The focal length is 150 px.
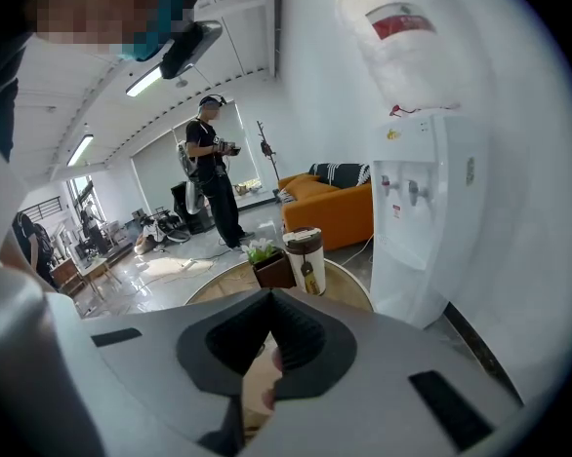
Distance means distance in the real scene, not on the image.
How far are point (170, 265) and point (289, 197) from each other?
77.84 inches

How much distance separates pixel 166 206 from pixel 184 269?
2.903m

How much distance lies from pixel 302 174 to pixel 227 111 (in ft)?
7.913

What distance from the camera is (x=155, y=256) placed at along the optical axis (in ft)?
7.330

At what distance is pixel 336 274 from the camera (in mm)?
465

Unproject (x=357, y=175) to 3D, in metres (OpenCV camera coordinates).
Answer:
(0.538, -0.388, 1.022)

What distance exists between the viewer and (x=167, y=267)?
1792mm

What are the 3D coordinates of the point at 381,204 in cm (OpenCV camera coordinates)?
(35.8, -8.9, 50.8)

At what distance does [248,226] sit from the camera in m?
2.394

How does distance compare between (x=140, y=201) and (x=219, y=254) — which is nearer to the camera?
(x=219, y=254)

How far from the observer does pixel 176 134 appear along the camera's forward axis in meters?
2.769

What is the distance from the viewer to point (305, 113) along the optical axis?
1.861 meters

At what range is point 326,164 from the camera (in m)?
1.737

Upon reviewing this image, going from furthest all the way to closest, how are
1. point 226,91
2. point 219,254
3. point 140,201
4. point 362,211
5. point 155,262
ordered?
1. point 140,201
2. point 226,91
3. point 155,262
4. point 219,254
5. point 362,211

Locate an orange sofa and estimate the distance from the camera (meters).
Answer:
(329, 203), 0.921 meters

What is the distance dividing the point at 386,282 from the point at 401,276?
130mm

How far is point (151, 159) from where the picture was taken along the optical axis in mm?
2903

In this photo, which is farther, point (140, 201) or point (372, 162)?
point (140, 201)
